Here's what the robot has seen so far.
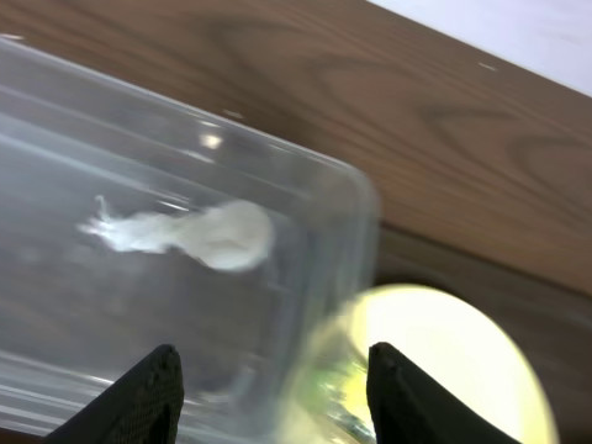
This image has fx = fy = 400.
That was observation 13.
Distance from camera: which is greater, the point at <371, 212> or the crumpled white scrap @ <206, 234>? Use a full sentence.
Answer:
Out of the point at <371, 212> and the crumpled white scrap @ <206, 234>, the one further from the camera is the point at <371, 212>.
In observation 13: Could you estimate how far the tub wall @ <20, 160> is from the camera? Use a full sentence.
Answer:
The camera depth at the tub wall @ <20, 160> is 233 millimeters.
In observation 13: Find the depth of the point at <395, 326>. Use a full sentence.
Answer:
The camera's distance to the point at <395, 326> comes out to 274 millimeters.
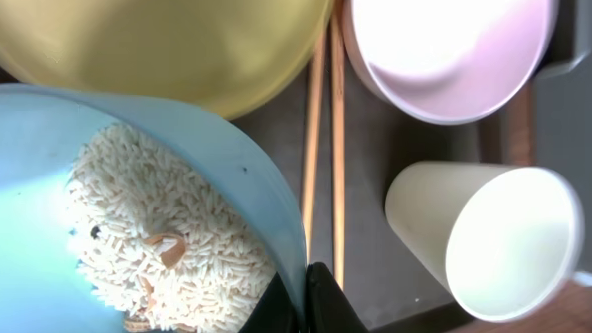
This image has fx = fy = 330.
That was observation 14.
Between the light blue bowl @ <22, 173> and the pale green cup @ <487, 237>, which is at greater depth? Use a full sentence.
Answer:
Between the pale green cup @ <487, 237> and the light blue bowl @ <22, 173>, the one that lies farther from the camera is the pale green cup.
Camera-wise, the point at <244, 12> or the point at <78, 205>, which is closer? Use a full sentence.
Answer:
Comparing the point at <244, 12> with the point at <78, 205>, the nearer to the camera is the point at <78, 205>.
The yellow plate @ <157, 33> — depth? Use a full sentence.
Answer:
The yellow plate @ <157, 33> sits 183 millimeters from the camera.
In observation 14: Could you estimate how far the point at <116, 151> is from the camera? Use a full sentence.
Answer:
As far as I can tell, the point at <116, 151> is 125 millimeters from the camera.
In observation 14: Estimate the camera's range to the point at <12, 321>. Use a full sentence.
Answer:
The distance between the lens and the point at <12, 321> is 114 millimeters.
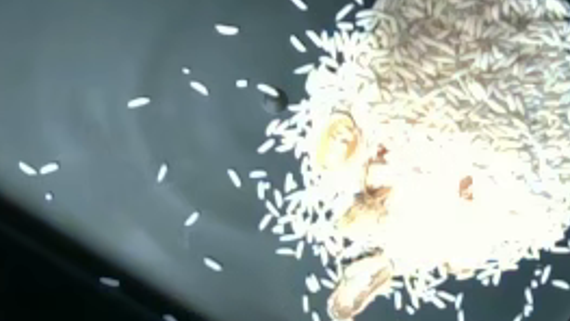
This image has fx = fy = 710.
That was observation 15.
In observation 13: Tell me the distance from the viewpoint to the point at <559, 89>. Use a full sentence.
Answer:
The image puts the point at <559, 89> at a depth of 417 millimeters.
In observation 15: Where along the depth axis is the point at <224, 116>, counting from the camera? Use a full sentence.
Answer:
The distance between the lens and the point at <224, 116> is 223 millimeters.
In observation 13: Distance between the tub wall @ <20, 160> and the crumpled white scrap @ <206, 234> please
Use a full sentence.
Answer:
The segment joining the tub wall @ <20, 160> and the crumpled white scrap @ <206, 234> has a length of 122 millimeters.
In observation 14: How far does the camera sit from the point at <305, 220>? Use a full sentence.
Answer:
The point at <305, 220> is at a depth of 216 millimeters.
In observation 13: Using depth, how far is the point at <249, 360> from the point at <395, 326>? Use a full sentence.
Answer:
The distance from the point at <249, 360> to the point at <395, 326> is 102 millimeters.
